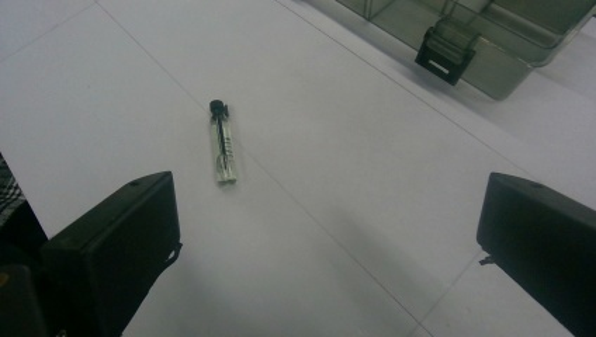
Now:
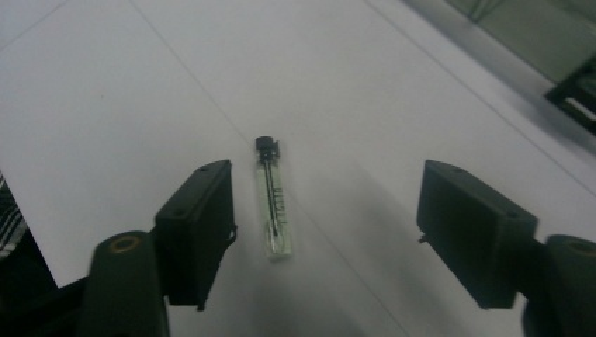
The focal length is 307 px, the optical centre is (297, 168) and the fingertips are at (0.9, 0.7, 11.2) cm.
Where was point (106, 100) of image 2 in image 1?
[91, 90]
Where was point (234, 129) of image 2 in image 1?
[193, 101]
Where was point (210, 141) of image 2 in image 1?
[175, 112]
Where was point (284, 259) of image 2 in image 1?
[229, 182]
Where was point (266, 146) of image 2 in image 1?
[217, 107]
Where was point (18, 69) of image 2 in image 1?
[17, 73]
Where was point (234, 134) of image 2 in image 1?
[194, 104]
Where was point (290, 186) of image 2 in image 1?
[236, 136]
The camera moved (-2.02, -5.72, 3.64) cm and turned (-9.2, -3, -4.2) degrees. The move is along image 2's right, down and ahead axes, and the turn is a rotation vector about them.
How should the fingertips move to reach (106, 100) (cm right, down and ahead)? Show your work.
In image 1: (91, 90)
Lens distortion: small
With the camera's turn undone = (91, 90) rotated by (9.2, 3, 4.2) degrees = (110, 23)
Parallax in y = 23 - 100 = -77 px
Pixels from centre = 23 - 168 = -145 px
Depth = (focal length * move down - pixels from centre * move ahead) / parallax = (307 * (-5.72) - (-145) * 3.64) / (-77) = (-1756.04 - (-527.8)) / (-77) = -1228.24 / (-77) = 16.0 cm
Right of the camera ≈ -10.1 cm
Down from the camera ≈ -3.6 cm
From the fingertips = (right, down, depth) - fingertips = (-10.1, -3.6, 16.0) - (0.9, 0.7, 11.2) = (-11.0, -4.3, 4.8) cm
Between the fingers? no
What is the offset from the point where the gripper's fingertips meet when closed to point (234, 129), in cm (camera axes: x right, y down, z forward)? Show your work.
In image 1: (193, 101)
Lens distortion: small
With the camera's turn undone = (193, 101) rotated by (9.2, 3, 4.2) degrees = (213, 41)
Parallax in y = 41 - 129 = -88 px
Pixels from centre = 41 - 168 = -127 px
Depth = (focal length * move down - pixels from centre * move ahead) / parallax = (307 * (-5.72) - (-127) * 3.64) / (-88) = (-1756.04 - (-462.28)) / (-88) = -1293.76 / (-88) = 14.7 cm
Right of the camera = (x - centre x) * depth / focal length = (234 - 297) * 14.7 / 307 = -3.0 cm
Down from the camera = (y - centre y) * depth / focal length = (129 - 168) * 14.7 / 307 = -1.9 cm
From the fingertips = (right, down, depth) - fingertips = (-3.0, -1.9, 14.7) - (0.9, 0.7, 11.2) = (-3.9, -2.6, 3.5) cm
Between the fingers? no
